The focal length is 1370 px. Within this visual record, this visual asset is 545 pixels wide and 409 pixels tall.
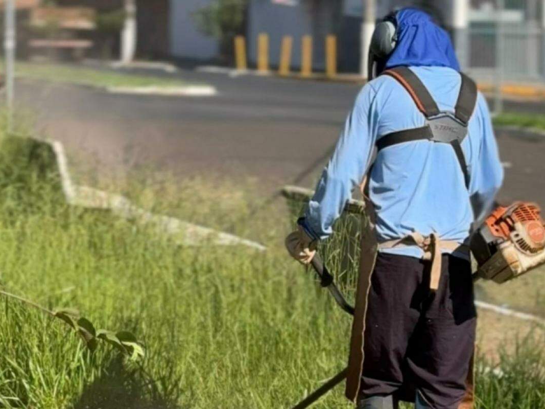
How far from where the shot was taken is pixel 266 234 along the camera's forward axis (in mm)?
8492

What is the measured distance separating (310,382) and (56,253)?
7.38 feet

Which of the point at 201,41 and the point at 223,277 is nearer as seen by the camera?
the point at 223,277

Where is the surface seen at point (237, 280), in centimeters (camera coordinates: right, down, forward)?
(-18, 39, 701)

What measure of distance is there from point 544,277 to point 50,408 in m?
4.04

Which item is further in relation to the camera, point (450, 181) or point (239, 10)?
point (239, 10)

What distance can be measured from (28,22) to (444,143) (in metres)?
39.2

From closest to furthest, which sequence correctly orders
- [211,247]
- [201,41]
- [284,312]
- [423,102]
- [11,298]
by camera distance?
1. [423,102]
2. [11,298]
3. [284,312]
4. [211,247]
5. [201,41]

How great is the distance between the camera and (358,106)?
433cm

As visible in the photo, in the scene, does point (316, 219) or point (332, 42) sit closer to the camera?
point (316, 219)

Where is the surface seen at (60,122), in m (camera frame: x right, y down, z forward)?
(-2.69, -1.04, 17.40)

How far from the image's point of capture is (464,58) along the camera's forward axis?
91.3ft

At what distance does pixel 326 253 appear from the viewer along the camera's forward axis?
17.3ft

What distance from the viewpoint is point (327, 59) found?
127ft

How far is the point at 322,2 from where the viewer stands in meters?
41.8

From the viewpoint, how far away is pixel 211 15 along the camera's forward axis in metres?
46.9

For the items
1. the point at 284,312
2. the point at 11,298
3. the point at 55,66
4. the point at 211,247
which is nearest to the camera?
the point at 11,298

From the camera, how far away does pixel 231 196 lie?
10.8 m

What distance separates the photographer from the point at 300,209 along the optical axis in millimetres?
5921

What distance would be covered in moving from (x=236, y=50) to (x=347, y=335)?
1542 inches

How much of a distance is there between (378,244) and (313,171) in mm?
9746

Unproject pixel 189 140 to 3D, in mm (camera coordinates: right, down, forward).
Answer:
(-1076, -822, 17693)

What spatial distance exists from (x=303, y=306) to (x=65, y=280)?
1260mm
